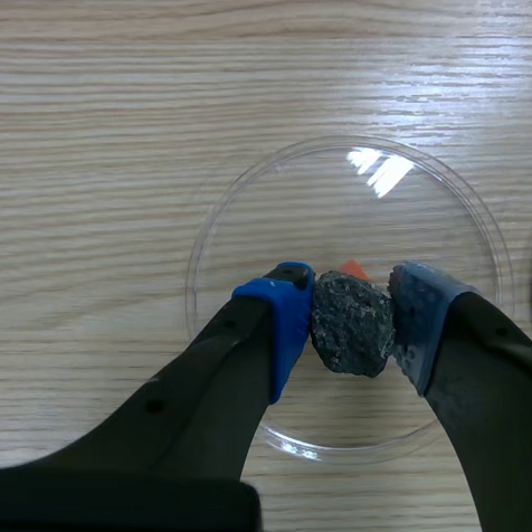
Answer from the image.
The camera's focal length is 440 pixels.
If you guide a person facing the camera toward the dark rock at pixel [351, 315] by clock directions, with 12 straight ahead, is it closer to 9 o'clock or 3 o'clock? 9 o'clock
If you counted objects on each side of the photo's vertical midline, which side's count, right or left, would leave out the dark rock? Left
